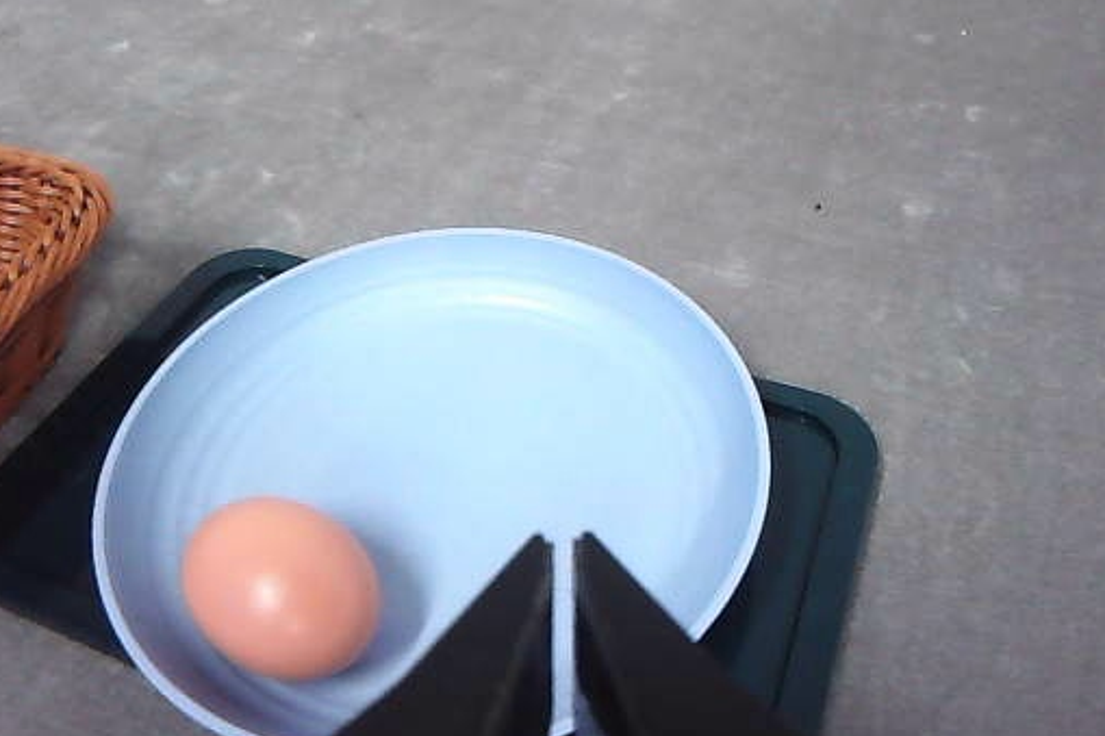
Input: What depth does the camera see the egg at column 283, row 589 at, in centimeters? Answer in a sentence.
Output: The egg at column 283, row 589 has a depth from the camera of 25 centimeters.
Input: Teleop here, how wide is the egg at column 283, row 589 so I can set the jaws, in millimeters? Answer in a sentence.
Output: In reality, the egg at column 283, row 589 is 55 millimeters wide.
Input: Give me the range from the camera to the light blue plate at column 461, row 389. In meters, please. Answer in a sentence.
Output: In camera coordinates, the light blue plate at column 461, row 389 has a depth of 0.34 meters.
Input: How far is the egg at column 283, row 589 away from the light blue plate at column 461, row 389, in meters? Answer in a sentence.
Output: The Euclidean distance from the egg at column 283, row 589 to the light blue plate at column 461, row 389 measures 0.11 meters.
